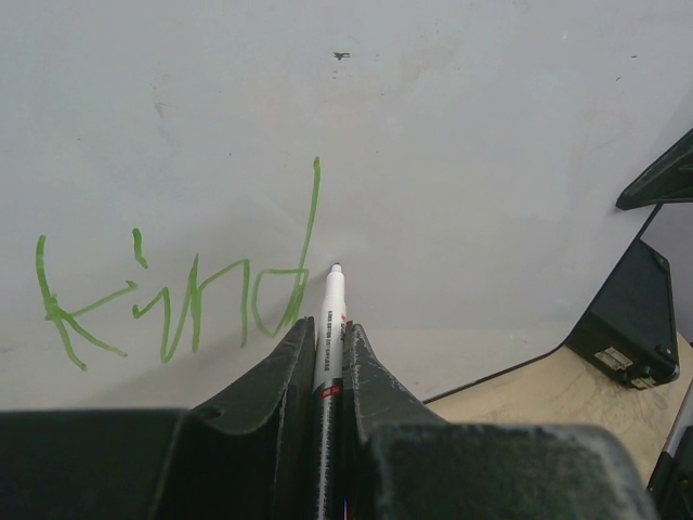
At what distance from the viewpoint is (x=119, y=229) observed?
0.446 feet

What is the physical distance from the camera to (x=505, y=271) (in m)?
0.261

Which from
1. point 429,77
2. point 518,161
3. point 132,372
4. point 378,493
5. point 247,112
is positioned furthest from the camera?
point 518,161

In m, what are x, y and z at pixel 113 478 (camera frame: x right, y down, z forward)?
(-0.018, 0.016, 0.031)

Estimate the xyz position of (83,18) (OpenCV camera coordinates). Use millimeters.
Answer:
(-66, -60, 103)

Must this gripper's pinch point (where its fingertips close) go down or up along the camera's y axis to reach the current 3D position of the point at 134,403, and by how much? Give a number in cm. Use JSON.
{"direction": "down", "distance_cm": 3.8}

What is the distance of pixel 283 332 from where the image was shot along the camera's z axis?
20.2 centimetres

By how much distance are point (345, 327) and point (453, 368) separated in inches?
8.28

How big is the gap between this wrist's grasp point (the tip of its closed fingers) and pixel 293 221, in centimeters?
4.7

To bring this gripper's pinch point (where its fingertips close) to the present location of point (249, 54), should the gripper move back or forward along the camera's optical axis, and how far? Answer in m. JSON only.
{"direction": "back", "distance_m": 0.027}

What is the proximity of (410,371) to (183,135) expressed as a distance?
213mm

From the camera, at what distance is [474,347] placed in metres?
0.309

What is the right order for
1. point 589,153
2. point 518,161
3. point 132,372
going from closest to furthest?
point 132,372, point 518,161, point 589,153

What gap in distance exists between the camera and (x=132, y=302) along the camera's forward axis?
0.155 m

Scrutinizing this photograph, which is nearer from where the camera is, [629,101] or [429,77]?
[429,77]

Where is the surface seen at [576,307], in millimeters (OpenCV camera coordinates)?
(189, 37, 355)

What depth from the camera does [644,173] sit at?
0.262 meters

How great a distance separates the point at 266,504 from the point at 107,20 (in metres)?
0.116

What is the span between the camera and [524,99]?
179 mm

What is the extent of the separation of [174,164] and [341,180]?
0.197 feet

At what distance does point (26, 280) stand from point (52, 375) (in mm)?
46

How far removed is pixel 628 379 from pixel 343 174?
1.573ft

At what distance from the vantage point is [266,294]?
0.182 meters

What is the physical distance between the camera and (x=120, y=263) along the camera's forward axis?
0.471 ft

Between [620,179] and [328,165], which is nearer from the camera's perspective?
[328,165]

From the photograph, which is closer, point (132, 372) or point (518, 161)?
point (132, 372)

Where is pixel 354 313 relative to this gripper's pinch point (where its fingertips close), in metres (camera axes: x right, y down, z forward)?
(0.009, 0.001, 0.069)
